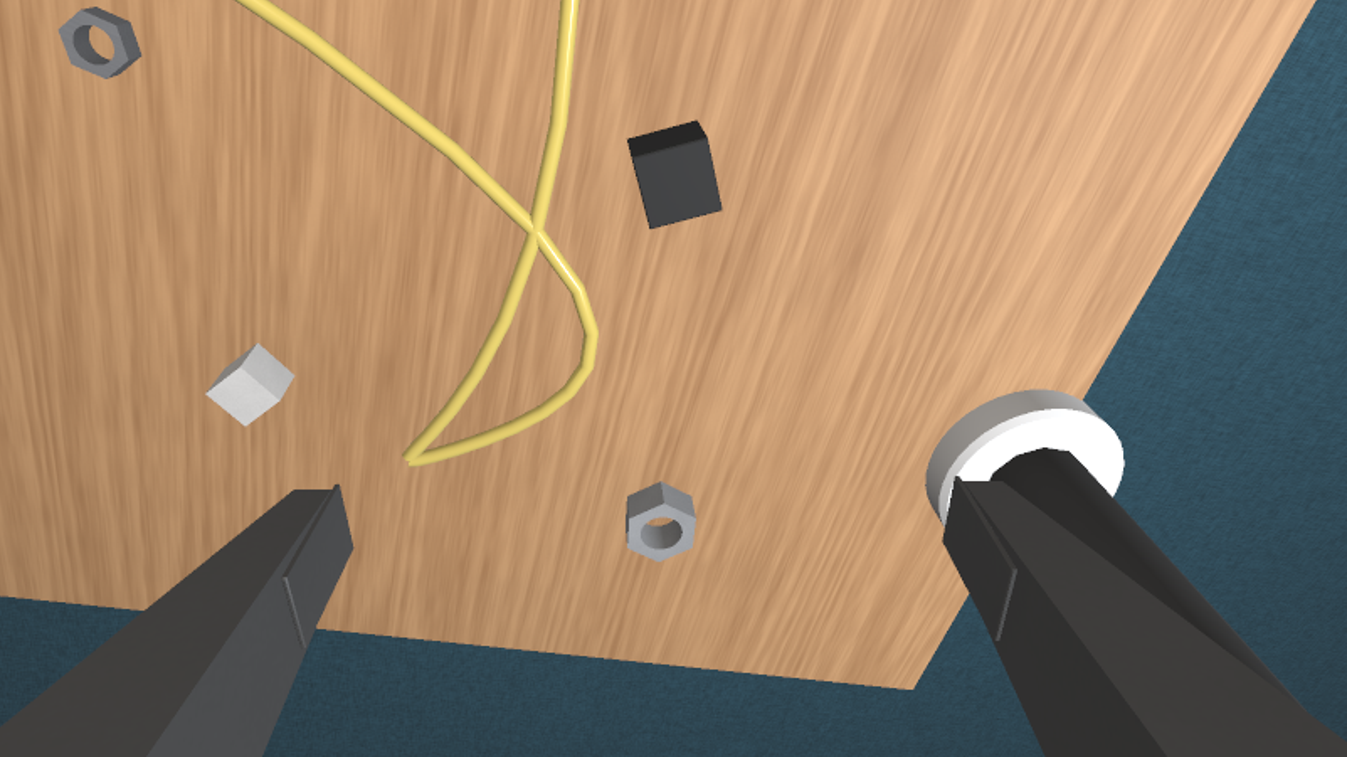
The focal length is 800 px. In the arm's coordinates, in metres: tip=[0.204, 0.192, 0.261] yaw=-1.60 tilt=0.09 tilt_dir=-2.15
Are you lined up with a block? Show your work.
Block: at (251, 384)
Spot straight below the gripper: (595, 112)
Error right in the image ≈ -0.145 m
Error up in the image ≈ -0.100 m
Image right, in the arm's axes = (cos(yaw), sin(yaw)) = (cos(-1.60), sin(-1.60)) = (-0.029, -1.000)
Image up, in the arm's axes = (-sin(yaw), cos(yaw)) = (1.000, -0.029)
Move = error right * image right + error up * image up = -0.145 * (-0.029, -1.000) + (-0.100) * (1.000, -0.029) = (-0.096, 0.148) m
New position = tip + move = (0.204, 0.192) + (-0.096, 0.148) = (0.108, 0.340) m
Distance to move = sqrt((-0.096)^2 + 0.148^2) = 0.176 m
Lined up (within 0.02 m)? 0.176 >= 0.02, so no
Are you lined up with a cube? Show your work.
Cube: at (675, 174)
Spot straight below the gripper: (595, 112)
Error right in the image ≈ 0.027 m
Error up in the image ≈ -0.017 m
Image right, in the arm's axes = (cos(yaw), sin(yaw)) = (cos(-1.60), sin(-1.60)) = (-0.029, -1.000)
Image up, in the arm's axes = (-sin(yaw), cos(yaw)) = (1.000, -0.029)
Move = error right * image right + error up * image up = 0.027 * (-0.029, -1.000) + (-0.017) * (1.000, -0.029) = (-0.018, -0.027) m
New position = tip + move = (0.204, 0.192) + (-0.018, -0.027) = (0.186, 0.165) m
Distance to move = sqrt((-0.018)^2 + (-0.027)^2) = 0.032 m
Lined up (within 0.02 m)? 0.032 >= 0.02, so no
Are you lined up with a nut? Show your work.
Nut: at (84, 51)
Spot straight below the gripper: (595, 112)
Error right in the image ≈ -0.175 m
Error up in the image ≈ 0.027 m
Image right, in the arm's axes = (cos(yaw), sin(yaw)) = (cos(-1.60), sin(-1.60)) = (-0.029, -1.000)
Image up, in the arm's axes = (-sin(yaw), cos(yaw)) = (1.000, -0.029)
Move = error right * image right + error up * image up = -0.175 * (-0.029, -1.000) + 0.027 * (1.000, -0.029) = (0.032, 0.174) m
New position = tip + move = (0.204, 0.192) + (0.032, 0.174) = (0.236, 0.366) m
Distance to move = sqrt(0.032^2 + 0.174^2) = 0.177 m
Lined up (within 0.02 m)? 0.177 >= 0.02, so no
